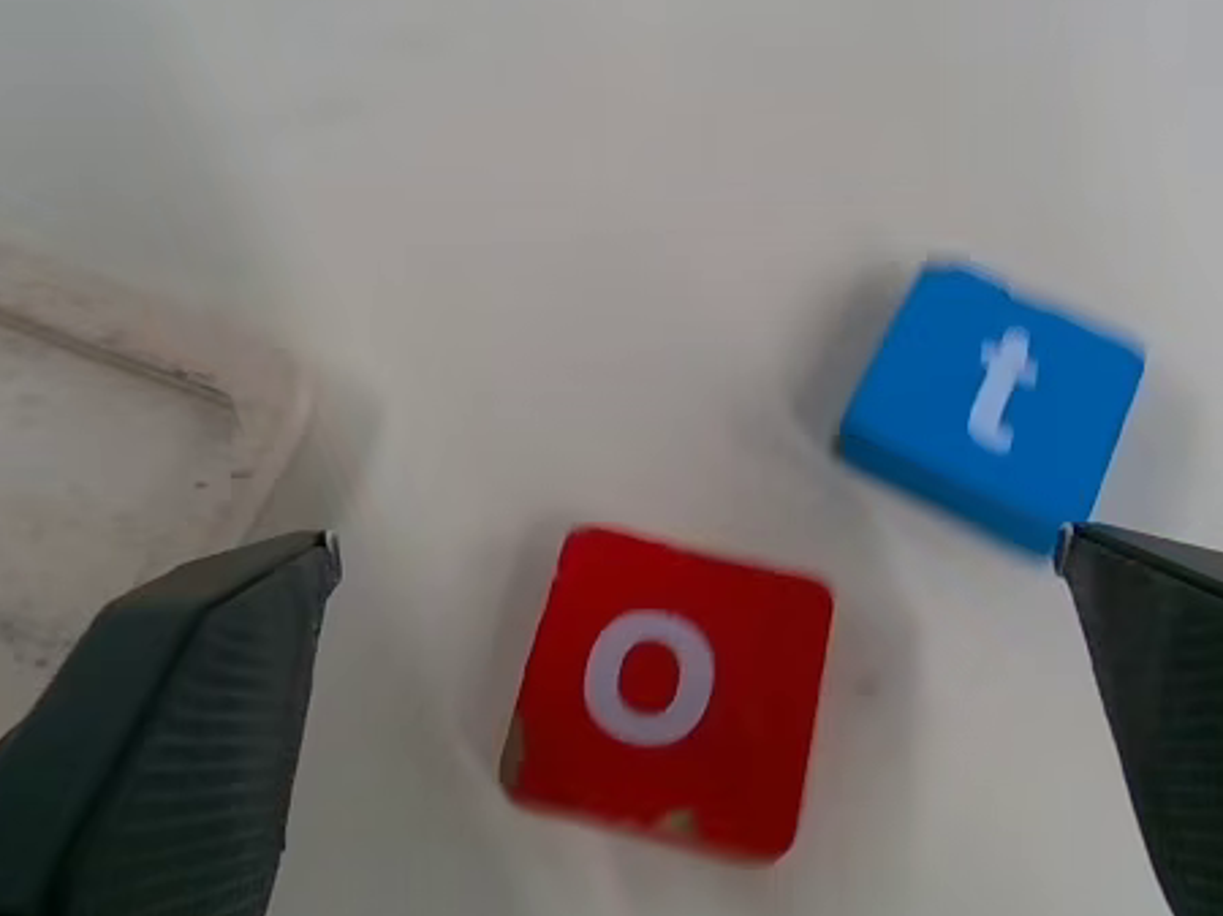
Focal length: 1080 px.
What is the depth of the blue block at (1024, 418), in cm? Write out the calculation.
True size ≈ 3.2 cm
Opposite edges: (880, 348), (1110, 461)
Size in the image = √((1110 - 880)² + (461 - 348)²) = 256 px
Distance = focal length × true size / size in the image = 1080 × 3.2 / 256 = 13.5 cm
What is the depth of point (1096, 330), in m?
0.142
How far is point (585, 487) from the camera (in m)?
0.137
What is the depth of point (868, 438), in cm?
13.6
